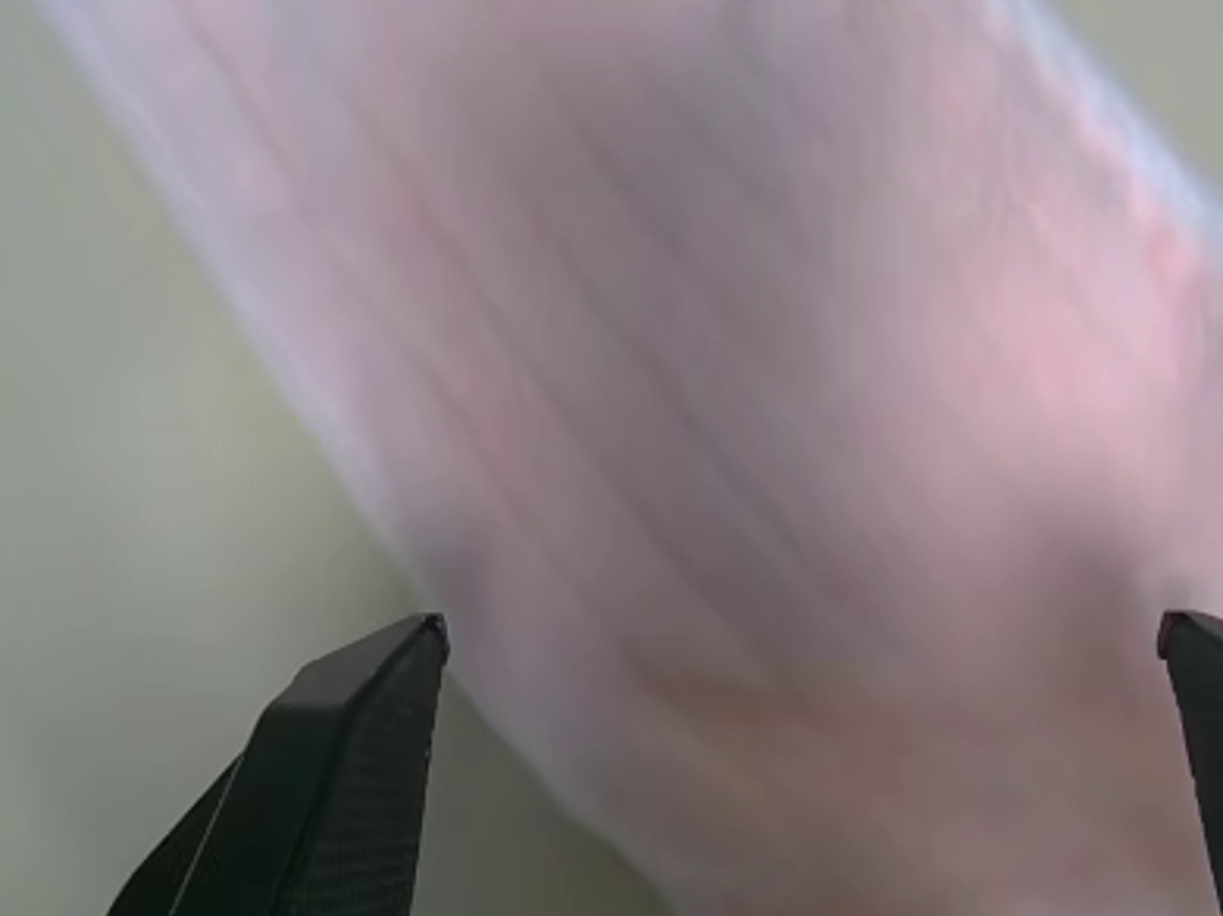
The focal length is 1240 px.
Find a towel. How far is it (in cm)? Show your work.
Location: (736, 301)
Endpoints: (423, 586), (1051, 17)
Apparent size = sqrt((1051 - 423)^2 + (586 - 17)^2) = 847 px
True size: about 12.6 cm
Distance from the camera = focal length * true size / apparent size = 1240 * 12.6 / 847 = 18.4 cm
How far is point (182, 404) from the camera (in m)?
0.189
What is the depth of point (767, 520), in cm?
17.5
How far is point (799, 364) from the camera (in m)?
0.179
